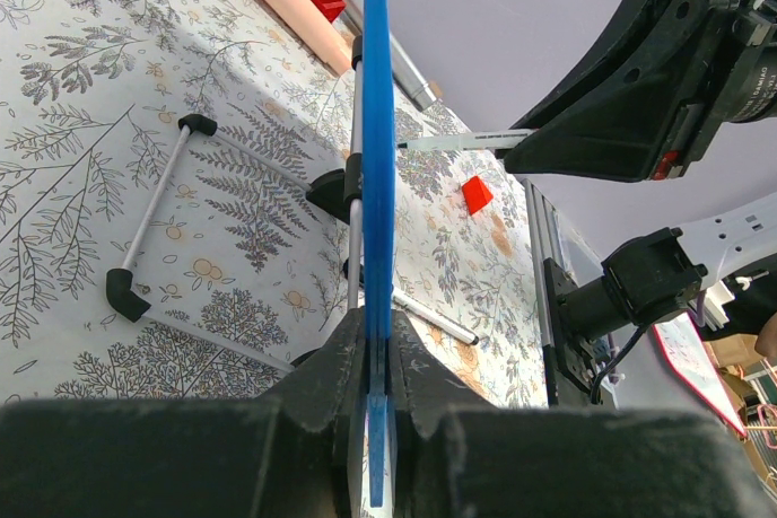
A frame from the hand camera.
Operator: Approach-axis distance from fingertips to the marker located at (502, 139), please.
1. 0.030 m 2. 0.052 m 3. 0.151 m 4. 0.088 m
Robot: 3
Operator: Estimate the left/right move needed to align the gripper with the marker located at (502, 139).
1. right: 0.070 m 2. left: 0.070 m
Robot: 1
